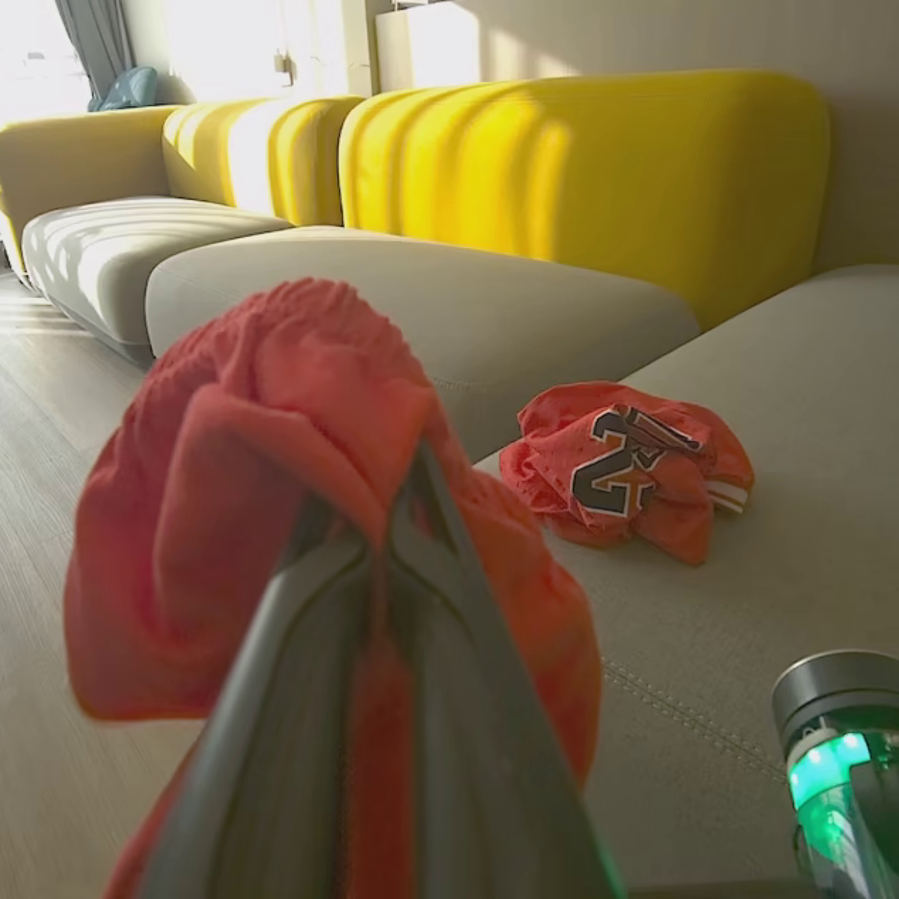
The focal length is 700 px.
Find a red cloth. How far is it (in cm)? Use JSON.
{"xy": [624, 464], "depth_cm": 50.9}
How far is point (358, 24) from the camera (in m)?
2.220
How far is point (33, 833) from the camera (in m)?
0.743
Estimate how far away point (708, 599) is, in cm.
49.0
